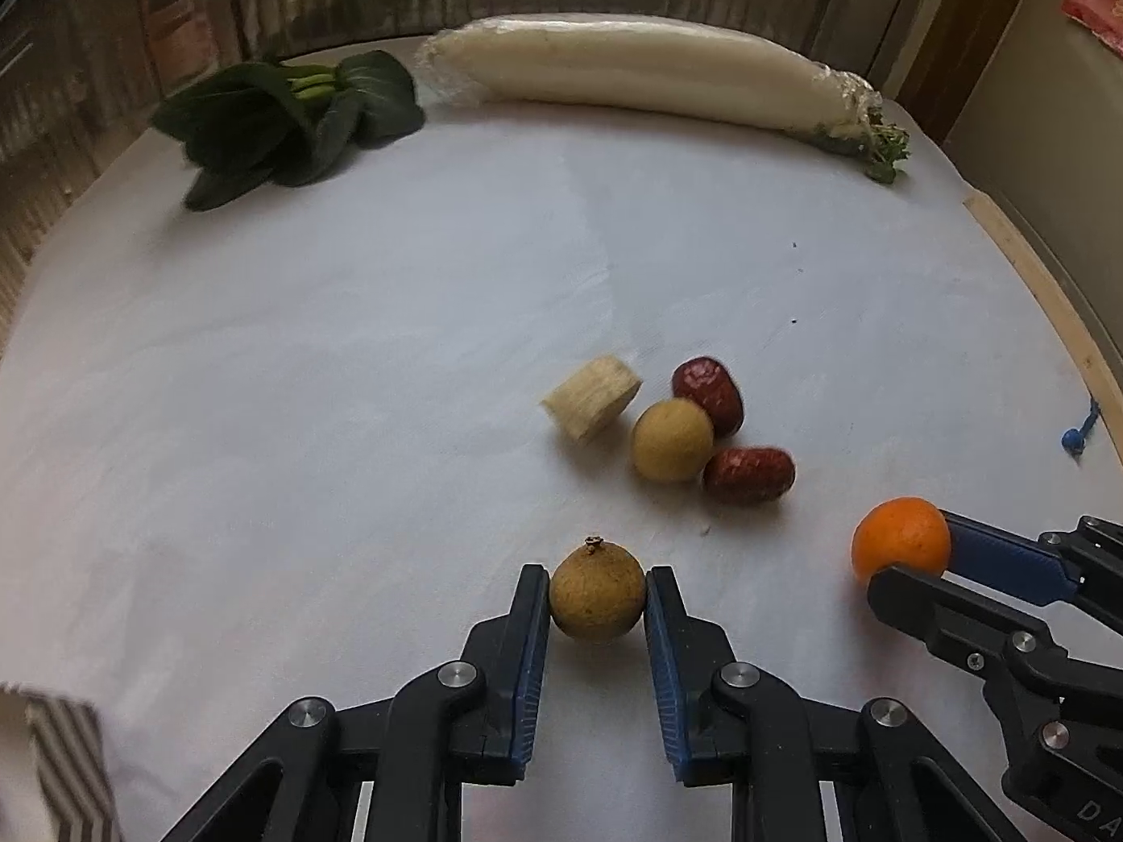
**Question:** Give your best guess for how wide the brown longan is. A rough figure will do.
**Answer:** 24 millimeters

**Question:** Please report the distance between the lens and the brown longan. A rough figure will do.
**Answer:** 107 millimeters

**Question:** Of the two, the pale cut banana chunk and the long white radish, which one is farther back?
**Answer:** The long white radish

